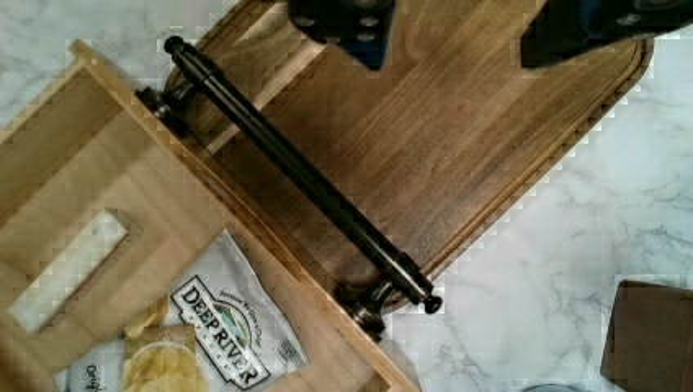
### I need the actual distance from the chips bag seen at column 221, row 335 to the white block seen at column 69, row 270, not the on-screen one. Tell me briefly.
Estimated: 13.7 centimetres.

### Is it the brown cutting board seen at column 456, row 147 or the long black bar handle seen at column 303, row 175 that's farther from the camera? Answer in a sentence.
That would be the brown cutting board.

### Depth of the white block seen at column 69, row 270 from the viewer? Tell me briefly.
Close to 41.4 centimetres.

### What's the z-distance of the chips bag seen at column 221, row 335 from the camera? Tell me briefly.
About 40.3 centimetres from the camera.

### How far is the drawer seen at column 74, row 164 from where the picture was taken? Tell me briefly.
Approximately 45.7 centimetres.

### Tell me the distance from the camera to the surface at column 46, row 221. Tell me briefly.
Somewhere near 45.5 centimetres.

